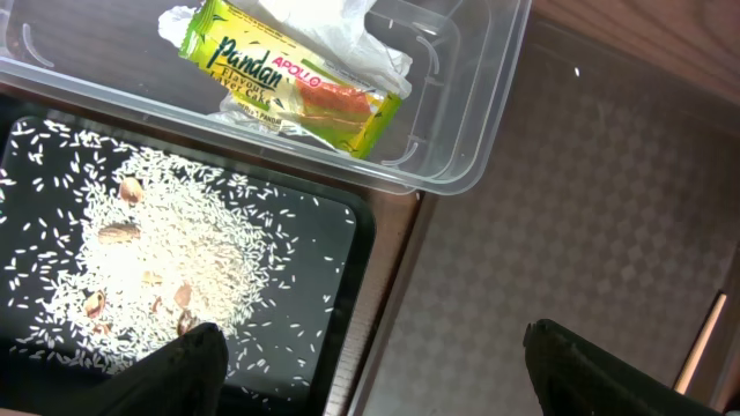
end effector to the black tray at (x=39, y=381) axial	11 centimetres
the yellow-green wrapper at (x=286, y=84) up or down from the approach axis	Up
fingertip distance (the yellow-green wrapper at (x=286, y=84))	20 centimetres
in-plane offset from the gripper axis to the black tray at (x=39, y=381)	Left by 24 centimetres; down by 16 centimetres
